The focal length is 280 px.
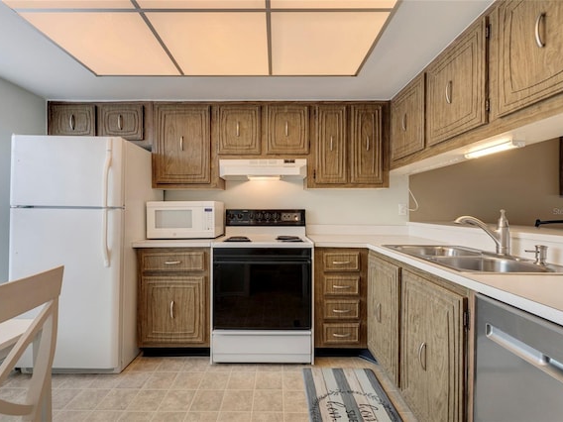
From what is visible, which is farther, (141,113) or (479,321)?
(141,113)

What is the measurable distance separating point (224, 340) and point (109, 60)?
2097mm

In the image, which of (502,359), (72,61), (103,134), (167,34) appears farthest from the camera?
(103,134)

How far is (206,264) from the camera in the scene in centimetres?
218

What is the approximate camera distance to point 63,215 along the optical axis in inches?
74.0

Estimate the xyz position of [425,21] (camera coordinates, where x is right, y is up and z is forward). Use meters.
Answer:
(0.76, 1.00, 1.49)

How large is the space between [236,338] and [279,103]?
202cm

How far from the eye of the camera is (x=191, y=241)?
221 cm

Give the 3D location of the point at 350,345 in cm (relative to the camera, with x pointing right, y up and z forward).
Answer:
(54, -106, 220)

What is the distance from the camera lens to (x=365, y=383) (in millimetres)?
1904

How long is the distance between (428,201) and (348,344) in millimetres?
1507

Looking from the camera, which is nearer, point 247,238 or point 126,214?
point 126,214

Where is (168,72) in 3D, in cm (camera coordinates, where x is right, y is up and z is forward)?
(-79, 97, 190)

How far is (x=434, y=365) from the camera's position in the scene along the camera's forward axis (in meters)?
1.28

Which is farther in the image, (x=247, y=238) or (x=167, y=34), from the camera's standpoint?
(x=247, y=238)

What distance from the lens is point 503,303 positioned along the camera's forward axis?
37.0 inches

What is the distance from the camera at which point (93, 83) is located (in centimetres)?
216

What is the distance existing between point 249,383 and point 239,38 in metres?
2.16

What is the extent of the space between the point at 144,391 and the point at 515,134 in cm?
255

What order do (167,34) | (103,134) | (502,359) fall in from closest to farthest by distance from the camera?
1. (502,359)
2. (167,34)
3. (103,134)

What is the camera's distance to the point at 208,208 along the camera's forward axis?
7.60 ft

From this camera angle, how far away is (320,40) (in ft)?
5.01

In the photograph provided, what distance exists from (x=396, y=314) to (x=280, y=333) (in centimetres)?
89
